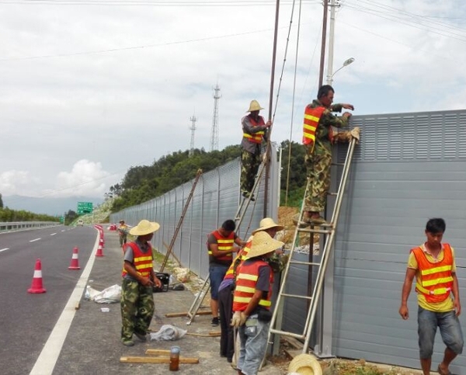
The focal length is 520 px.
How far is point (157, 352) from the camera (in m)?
6.289
